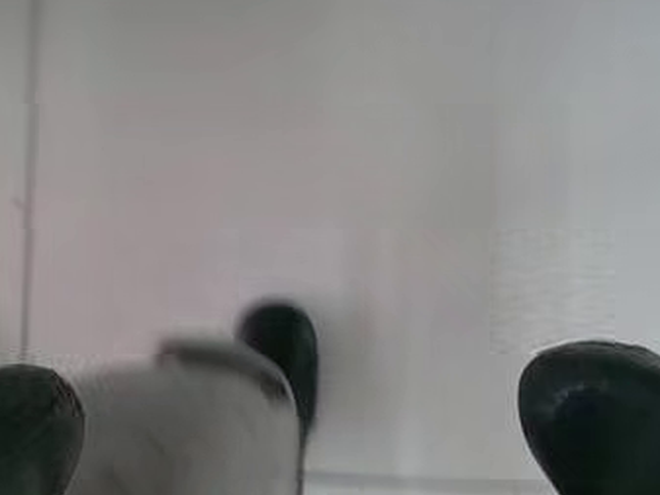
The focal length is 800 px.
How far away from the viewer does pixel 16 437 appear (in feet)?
0.26

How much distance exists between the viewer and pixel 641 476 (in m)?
0.08

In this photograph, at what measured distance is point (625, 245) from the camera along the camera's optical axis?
0.59 m

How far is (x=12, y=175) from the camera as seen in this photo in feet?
1.99

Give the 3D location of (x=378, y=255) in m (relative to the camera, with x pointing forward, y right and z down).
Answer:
(0.597, 0.035, 0.007)

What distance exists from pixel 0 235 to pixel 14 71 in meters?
0.13

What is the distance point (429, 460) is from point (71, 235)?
1.052 feet

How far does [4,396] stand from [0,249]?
561mm

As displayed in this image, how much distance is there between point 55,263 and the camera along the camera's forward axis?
1.964 feet

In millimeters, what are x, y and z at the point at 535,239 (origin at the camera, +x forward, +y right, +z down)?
(597, 147, -4)

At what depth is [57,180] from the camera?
0.61 m

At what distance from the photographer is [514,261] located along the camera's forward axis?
1.954ft

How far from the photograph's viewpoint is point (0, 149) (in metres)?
0.61

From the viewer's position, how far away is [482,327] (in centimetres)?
59.1

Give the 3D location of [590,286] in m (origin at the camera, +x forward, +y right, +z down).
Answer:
(0.592, 0.185, 0.029)
